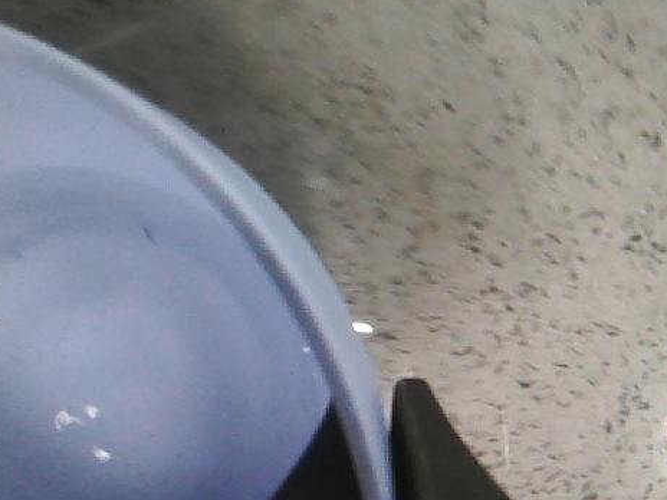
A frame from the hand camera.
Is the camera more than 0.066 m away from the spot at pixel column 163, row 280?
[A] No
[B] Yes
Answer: B
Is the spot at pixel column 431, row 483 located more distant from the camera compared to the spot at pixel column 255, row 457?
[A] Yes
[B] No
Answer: B
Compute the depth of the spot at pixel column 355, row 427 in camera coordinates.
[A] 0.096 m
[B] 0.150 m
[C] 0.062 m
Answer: A
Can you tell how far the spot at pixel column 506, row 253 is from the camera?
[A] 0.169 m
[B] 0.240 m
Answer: A
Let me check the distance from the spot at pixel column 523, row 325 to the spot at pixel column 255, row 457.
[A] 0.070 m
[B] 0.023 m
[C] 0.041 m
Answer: A
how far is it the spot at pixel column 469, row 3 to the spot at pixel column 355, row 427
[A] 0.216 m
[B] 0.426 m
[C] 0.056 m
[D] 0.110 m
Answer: D
